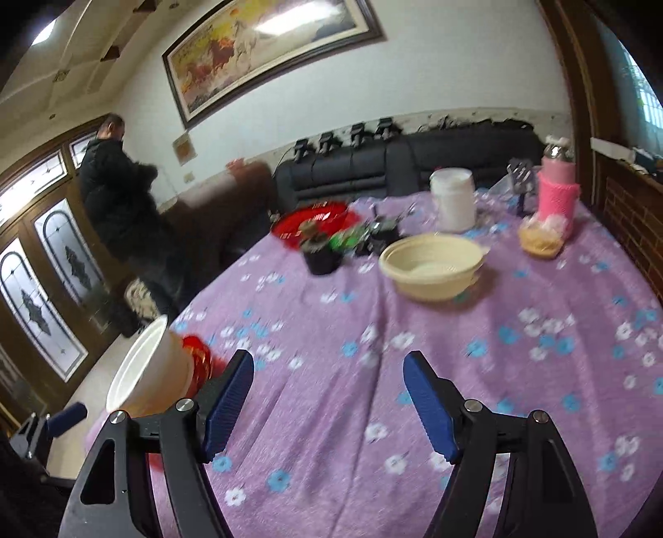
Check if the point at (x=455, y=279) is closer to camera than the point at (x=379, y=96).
Yep
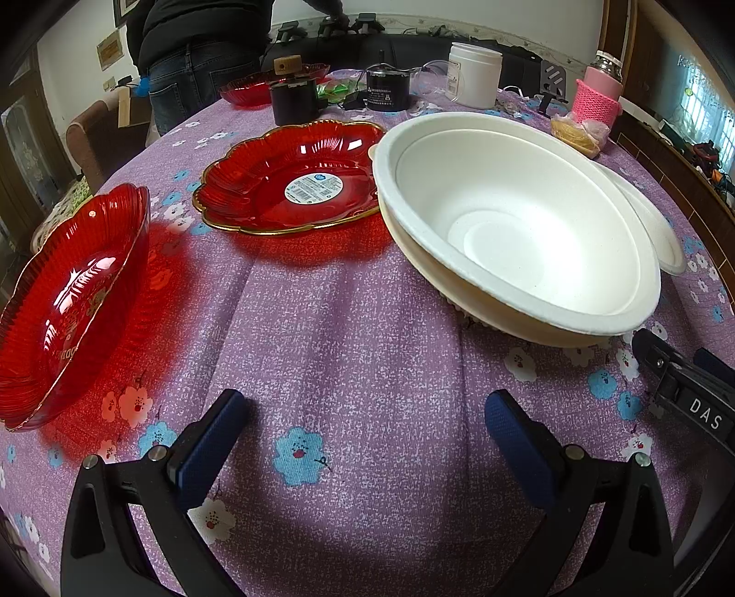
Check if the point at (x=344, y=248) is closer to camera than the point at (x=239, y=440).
Nope
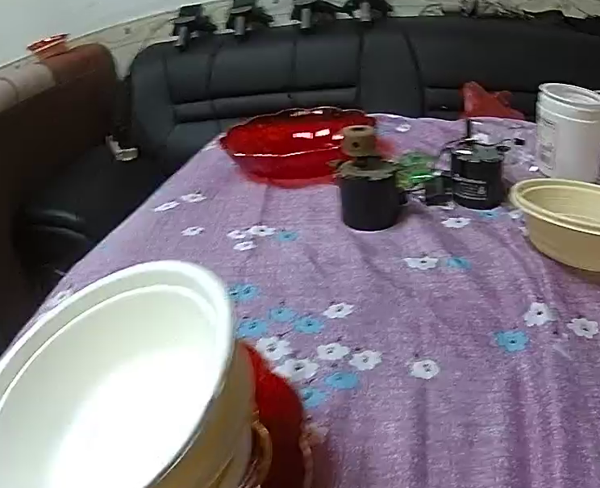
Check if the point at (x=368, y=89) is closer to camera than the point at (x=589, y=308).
Nope
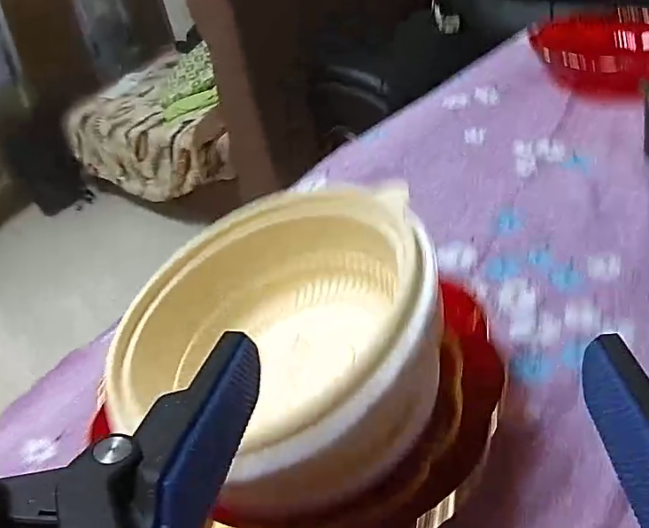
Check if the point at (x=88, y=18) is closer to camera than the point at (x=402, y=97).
Nope
